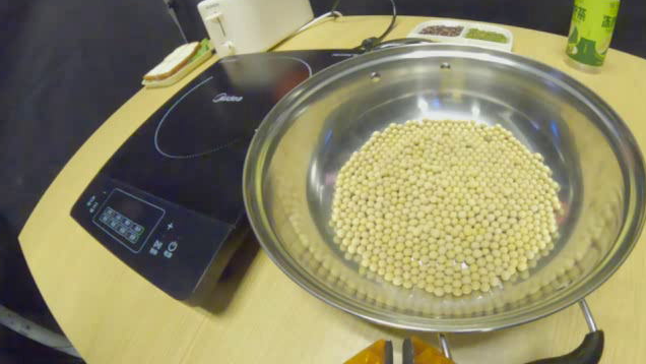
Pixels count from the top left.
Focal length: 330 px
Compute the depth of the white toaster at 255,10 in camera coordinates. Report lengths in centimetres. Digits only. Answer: 49.1
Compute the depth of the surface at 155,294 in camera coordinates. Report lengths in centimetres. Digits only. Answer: 26.0
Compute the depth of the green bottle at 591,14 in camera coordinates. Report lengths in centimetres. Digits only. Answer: 26.8
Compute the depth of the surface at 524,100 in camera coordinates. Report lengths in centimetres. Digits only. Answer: 23.7
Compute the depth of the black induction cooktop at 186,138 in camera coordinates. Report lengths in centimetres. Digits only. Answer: 32.3
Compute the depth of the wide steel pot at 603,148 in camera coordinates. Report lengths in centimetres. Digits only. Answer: 17.0
